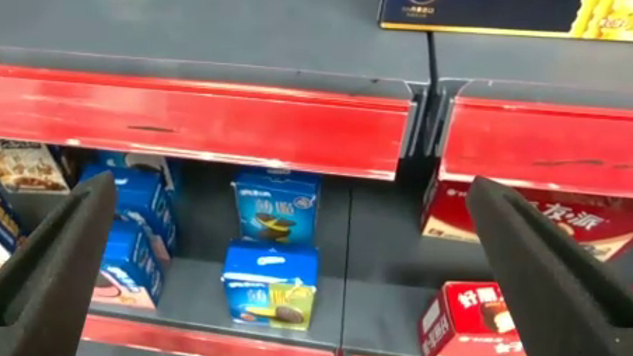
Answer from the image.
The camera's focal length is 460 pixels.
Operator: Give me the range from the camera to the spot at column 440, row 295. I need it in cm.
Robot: 51.3 cm
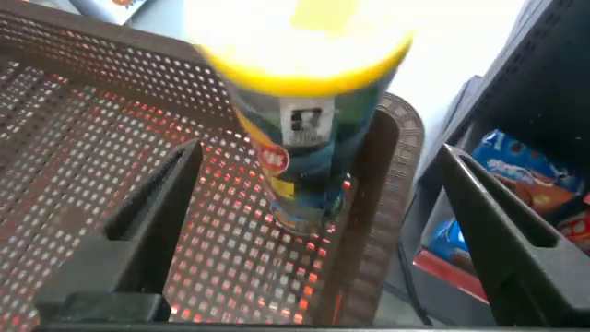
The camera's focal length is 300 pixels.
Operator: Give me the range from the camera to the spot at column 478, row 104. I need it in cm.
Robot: 54.6 cm
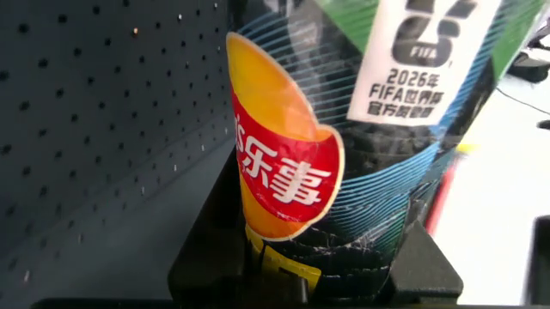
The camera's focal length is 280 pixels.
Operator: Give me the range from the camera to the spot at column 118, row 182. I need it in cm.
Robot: 30.2 cm
